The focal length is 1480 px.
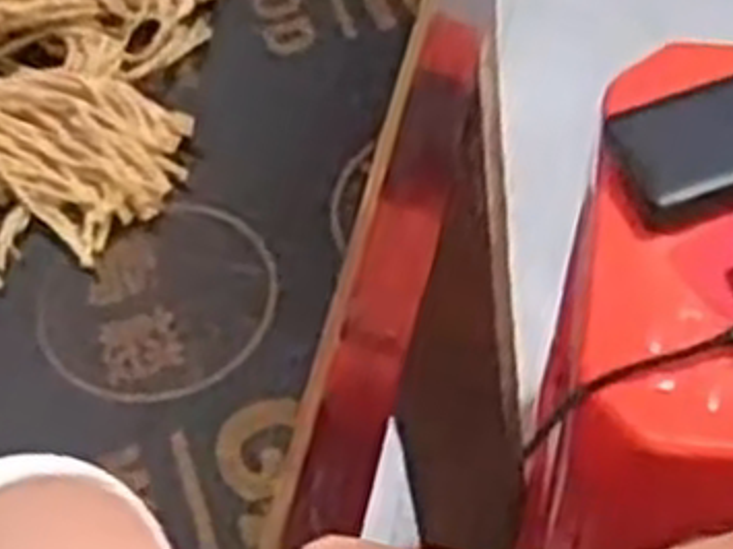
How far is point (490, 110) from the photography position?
0.719 m

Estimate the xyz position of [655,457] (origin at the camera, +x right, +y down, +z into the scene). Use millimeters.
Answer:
(151, 95, 759)

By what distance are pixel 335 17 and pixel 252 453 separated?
0.489 ft

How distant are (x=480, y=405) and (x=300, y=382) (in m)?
0.632

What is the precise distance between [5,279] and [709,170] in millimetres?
505

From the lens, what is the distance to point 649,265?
0.801 m

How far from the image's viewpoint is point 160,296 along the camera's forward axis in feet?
1.315

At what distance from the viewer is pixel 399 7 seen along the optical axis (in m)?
0.455

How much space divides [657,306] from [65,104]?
43.9 cm

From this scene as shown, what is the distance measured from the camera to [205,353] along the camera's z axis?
38.8 cm

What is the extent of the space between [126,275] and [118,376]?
3.1 centimetres

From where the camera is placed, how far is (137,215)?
41.4cm

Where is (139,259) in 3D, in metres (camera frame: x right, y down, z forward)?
(-0.061, -0.004, 0.407)

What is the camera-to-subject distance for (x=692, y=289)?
0.788 metres

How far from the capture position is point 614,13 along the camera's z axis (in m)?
1.593

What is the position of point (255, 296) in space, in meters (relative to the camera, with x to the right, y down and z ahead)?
(-0.029, 0.006, 0.396)

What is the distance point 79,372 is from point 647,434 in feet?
1.404

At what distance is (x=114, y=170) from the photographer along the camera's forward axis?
0.417 meters
